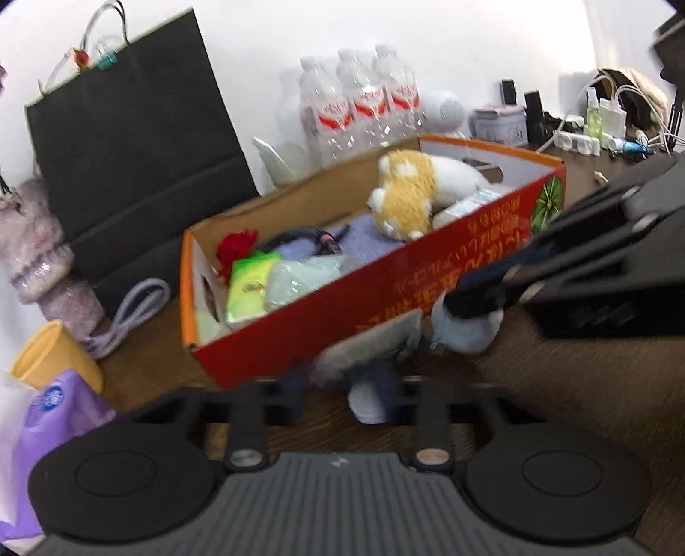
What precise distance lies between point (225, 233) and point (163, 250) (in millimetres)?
87

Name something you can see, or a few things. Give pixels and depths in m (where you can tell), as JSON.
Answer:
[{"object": "grey sock", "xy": [377, 342], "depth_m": 0.163}, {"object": "purple packet", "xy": [52, 400]}]

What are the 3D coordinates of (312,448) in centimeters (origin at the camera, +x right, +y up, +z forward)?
(-1.6, -9.4, 16.9)

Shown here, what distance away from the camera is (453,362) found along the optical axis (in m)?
0.192

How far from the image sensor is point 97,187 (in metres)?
0.287

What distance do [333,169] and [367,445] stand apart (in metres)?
0.319

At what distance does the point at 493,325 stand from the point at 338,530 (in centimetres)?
15.7

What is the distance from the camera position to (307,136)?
0.454 meters

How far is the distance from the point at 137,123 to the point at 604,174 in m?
0.659

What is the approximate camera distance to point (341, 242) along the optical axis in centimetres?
34.9

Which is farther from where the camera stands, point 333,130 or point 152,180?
point 333,130

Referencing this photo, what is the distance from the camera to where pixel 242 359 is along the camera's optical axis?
0.546 ft

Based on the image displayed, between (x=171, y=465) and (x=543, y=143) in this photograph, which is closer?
(x=171, y=465)

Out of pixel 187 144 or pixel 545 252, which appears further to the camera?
pixel 187 144

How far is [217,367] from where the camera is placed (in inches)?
6.39

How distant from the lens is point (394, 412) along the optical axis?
0.093 meters

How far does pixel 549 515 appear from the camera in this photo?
1.41 inches

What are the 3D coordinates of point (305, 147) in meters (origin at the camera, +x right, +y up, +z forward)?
(-0.056, 0.217, 0.465)
